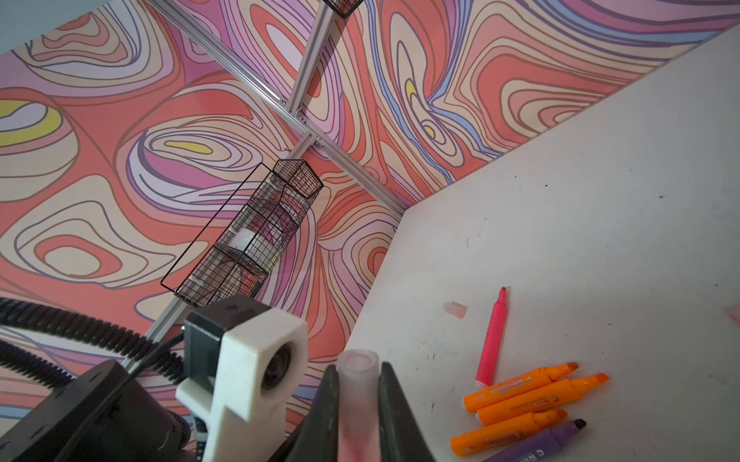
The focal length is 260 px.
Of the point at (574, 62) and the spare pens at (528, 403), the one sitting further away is the point at (574, 62).
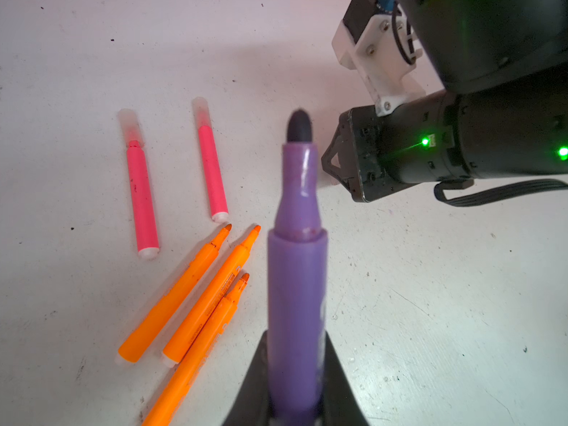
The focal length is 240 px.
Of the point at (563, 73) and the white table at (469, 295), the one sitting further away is the white table at (469, 295).
